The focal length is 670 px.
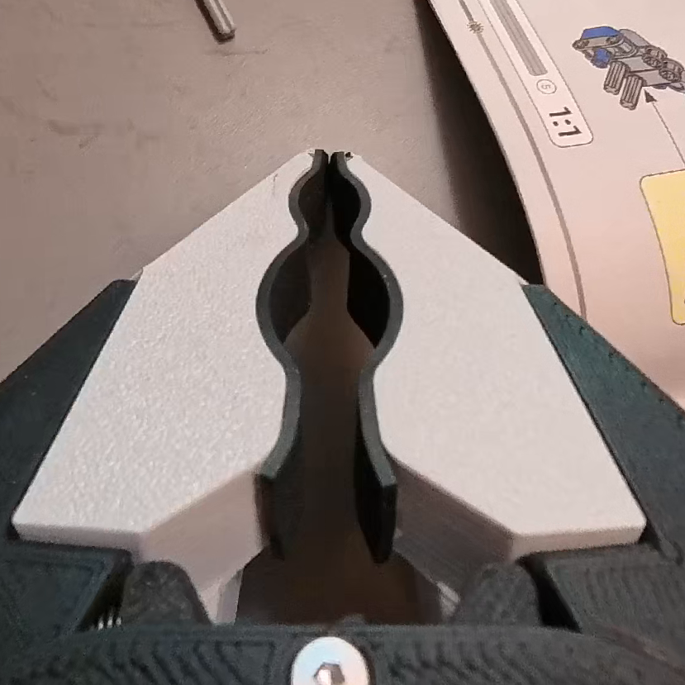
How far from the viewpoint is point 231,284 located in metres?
0.094

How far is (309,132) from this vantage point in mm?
150

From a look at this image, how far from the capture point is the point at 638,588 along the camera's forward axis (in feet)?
0.214

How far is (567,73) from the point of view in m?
0.147

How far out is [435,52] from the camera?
0.158 metres
